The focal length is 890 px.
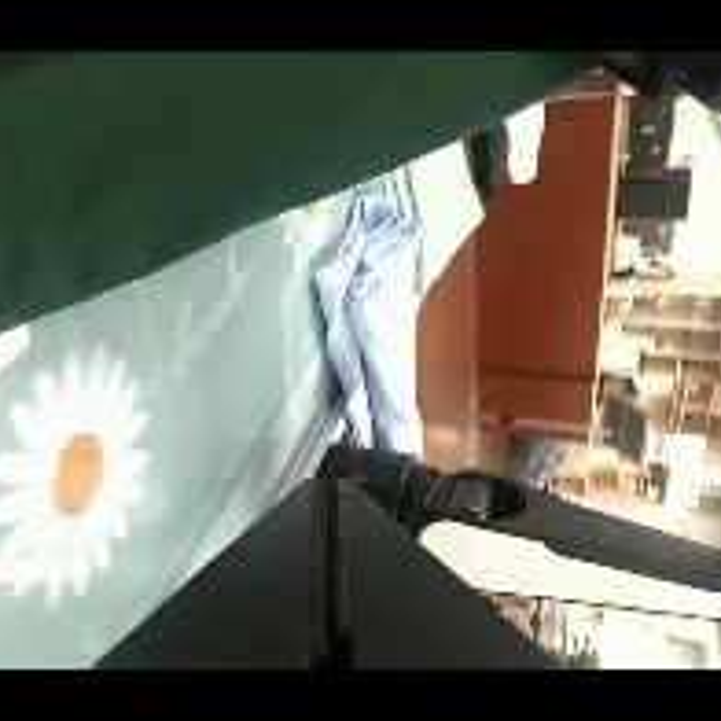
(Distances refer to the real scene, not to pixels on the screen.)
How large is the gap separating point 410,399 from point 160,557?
0.354m

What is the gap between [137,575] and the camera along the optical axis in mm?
465

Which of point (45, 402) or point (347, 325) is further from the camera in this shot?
point (347, 325)

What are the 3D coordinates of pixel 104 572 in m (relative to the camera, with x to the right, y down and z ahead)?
(-0.127, 0.105, 0.434)

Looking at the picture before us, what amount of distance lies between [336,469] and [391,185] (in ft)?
0.958

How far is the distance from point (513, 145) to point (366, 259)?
569 millimetres

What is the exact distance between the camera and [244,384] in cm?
57.5

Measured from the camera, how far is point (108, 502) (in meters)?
0.431

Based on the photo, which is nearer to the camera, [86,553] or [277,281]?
[86,553]

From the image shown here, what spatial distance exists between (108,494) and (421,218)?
52.9 cm

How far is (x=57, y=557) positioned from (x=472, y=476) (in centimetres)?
35.1

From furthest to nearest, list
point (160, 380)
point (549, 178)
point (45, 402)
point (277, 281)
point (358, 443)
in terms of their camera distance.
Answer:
point (549, 178), point (358, 443), point (277, 281), point (160, 380), point (45, 402)

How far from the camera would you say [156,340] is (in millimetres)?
458

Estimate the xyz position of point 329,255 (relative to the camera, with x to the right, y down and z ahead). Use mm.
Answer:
(-25, -83, 700)

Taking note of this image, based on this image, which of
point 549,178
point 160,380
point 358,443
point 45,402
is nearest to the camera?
point 45,402

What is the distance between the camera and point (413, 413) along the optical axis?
0.804m

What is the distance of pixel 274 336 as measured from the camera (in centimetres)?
61.4

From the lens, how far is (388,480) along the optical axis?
26.16 inches

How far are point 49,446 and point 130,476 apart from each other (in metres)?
0.074

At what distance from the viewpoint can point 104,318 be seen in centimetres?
40.9

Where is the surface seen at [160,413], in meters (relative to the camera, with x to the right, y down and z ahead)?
(-0.107, 0.029, 0.471)

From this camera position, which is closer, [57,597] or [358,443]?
[57,597]

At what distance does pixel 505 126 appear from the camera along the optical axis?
1150 mm
